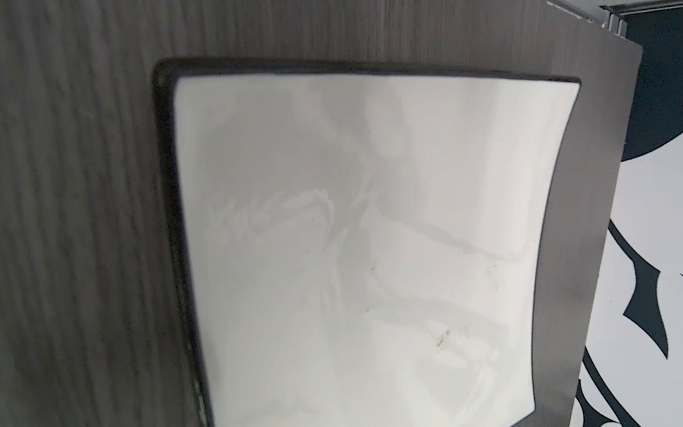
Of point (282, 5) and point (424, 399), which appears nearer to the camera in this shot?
point (282, 5)

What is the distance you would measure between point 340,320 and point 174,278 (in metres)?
0.058

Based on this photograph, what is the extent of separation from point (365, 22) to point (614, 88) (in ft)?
0.958

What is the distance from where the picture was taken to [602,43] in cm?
28.8

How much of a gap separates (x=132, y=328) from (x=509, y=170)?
17.1 cm

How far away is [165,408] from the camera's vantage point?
12.2cm

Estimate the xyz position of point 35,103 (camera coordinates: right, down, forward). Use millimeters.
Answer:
(-65, -22, 95)

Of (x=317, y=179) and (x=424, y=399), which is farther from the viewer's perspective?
(x=424, y=399)

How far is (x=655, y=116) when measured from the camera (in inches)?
14.84

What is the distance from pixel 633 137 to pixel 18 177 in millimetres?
494

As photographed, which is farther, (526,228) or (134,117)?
(526,228)

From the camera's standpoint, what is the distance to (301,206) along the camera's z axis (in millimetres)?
125

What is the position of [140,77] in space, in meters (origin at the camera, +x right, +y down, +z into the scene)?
(-0.048, -0.031, 0.106)

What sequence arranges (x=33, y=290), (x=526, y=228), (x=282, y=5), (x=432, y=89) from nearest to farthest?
1. (x=33, y=290)
2. (x=282, y=5)
3. (x=432, y=89)
4. (x=526, y=228)

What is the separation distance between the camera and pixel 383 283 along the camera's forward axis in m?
0.157

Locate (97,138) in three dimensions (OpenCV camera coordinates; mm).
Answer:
(-57, -16, 102)

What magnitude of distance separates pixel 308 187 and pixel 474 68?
11.5cm

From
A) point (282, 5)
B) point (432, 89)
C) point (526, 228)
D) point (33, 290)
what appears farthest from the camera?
point (526, 228)

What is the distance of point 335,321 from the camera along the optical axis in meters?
0.143

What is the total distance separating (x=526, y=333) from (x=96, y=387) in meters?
0.239

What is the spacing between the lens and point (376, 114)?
13.5cm

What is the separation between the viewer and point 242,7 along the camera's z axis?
0.385 feet

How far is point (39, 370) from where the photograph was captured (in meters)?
0.102
